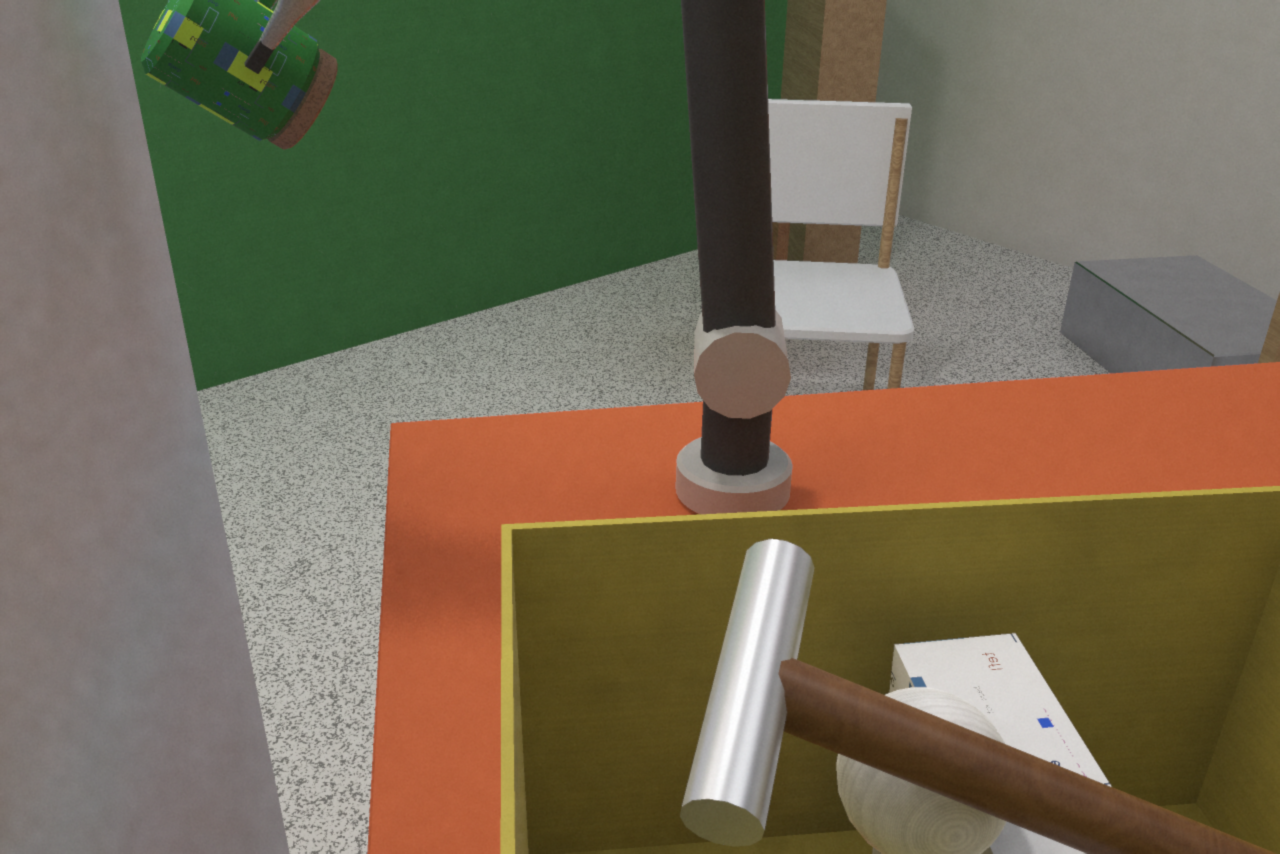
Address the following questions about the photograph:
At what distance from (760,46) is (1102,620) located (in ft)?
1.43

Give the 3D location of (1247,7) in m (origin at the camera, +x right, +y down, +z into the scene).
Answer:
(1.829, -1.263, 3.344)

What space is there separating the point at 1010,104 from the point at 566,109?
1.67m

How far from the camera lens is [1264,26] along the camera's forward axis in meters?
3.32

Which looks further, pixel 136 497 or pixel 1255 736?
pixel 136 497

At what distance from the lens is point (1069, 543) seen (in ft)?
1.80

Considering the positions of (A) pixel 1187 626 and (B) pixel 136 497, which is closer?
(A) pixel 1187 626

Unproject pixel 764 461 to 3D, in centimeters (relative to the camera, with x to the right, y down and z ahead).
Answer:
(10.3, 2.9, 92.1)

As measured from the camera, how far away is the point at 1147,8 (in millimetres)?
3569

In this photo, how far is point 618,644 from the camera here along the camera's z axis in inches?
21.65

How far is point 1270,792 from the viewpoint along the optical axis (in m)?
0.59

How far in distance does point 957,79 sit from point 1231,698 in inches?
155.36

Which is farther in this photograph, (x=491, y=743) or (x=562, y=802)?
(x=491, y=743)

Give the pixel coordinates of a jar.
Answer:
(220, 78)

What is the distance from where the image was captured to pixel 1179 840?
37.7cm

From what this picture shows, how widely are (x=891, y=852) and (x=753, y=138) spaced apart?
1.708 ft

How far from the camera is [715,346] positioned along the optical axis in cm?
84.5

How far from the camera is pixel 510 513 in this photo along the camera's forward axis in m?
0.92
